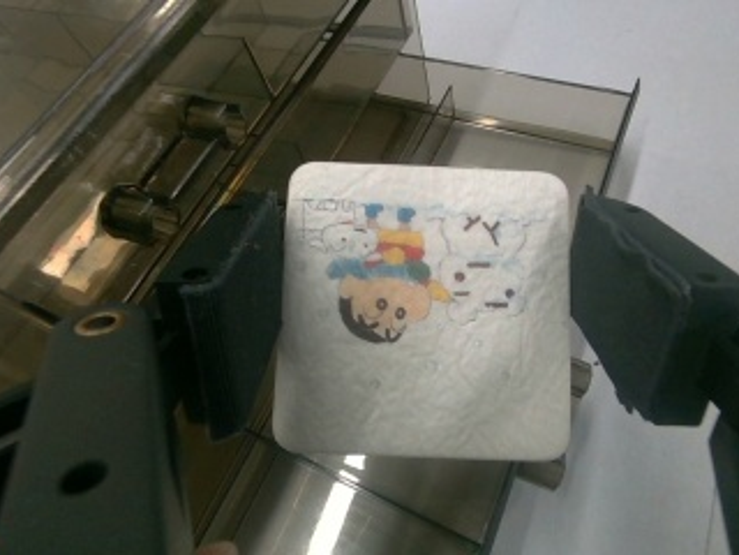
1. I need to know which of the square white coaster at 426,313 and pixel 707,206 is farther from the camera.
pixel 707,206
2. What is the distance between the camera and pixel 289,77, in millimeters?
approx. 131 millimeters
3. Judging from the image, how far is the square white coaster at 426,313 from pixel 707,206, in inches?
approx. 5 inches
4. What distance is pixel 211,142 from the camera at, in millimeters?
approx. 103 millimeters
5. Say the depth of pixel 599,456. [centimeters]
approx. 13 centimeters
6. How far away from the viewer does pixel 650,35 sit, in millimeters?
approx. 212 millimeters
